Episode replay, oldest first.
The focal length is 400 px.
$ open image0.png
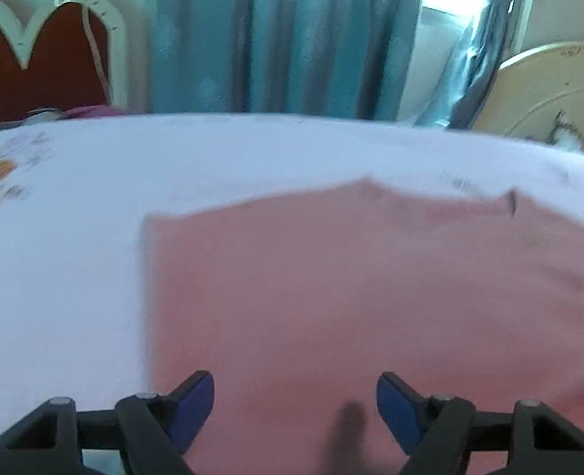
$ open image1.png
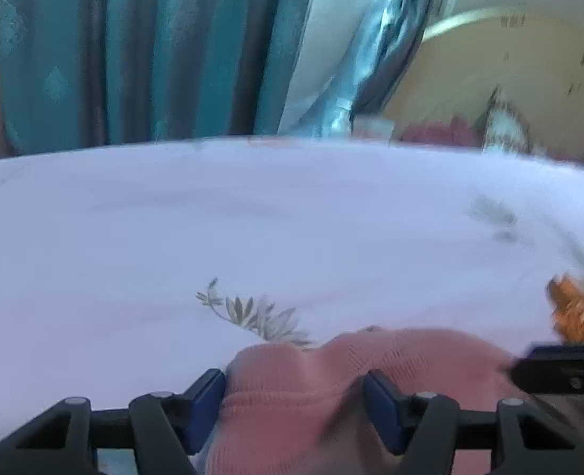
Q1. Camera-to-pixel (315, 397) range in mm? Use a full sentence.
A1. The image puts pixel (315, 397) at a depth of 124 mm.

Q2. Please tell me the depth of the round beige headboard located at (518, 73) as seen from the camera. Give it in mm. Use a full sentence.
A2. Along the camera's viewing axis, the round beige headboard located at (518, 73) is 1166 mm out.

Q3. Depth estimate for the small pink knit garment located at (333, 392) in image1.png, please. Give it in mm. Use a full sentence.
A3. In camera coordinates, the small pink knit garment located at (333, 392) in image1.png has a depth of 127 mm.

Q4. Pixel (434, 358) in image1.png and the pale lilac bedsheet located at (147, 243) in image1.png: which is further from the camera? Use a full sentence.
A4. Of pixel (434, 358) in image1.png and the pale lilac bedsheet located at (147, 243) in image1.png, the one farther from the camera is the pale lilac bedsheet located at (147, 243) in image1.png.

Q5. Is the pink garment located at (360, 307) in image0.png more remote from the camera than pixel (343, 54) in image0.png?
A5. No

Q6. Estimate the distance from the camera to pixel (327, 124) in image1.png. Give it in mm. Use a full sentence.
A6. The camera is separated from pixel (327, 124) in image1.png by 1081 mm.

